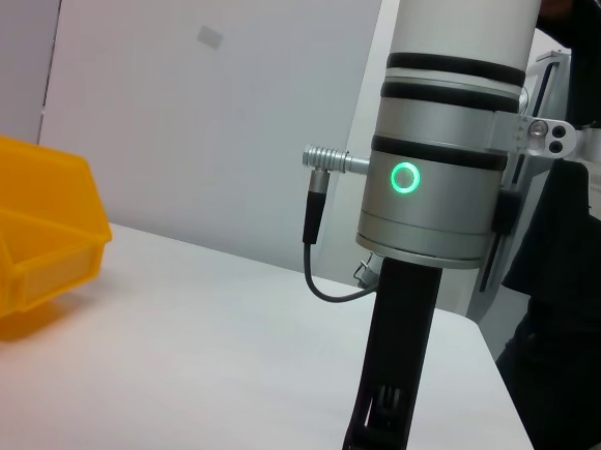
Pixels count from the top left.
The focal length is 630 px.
Pixel (153, 219) is how far from the camera? Use cm. No need to be exact. Answer in JSON.
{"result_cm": 85}
What's the length of the vector from pixel (426, 243) to pixel (400, 65)? Use cm. No need to be exact. Answer in JSON.
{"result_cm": 7}
From the viewpoint of this shot, is pixel (426, 243) under 40 cm away? Answer in JSON.
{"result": true}
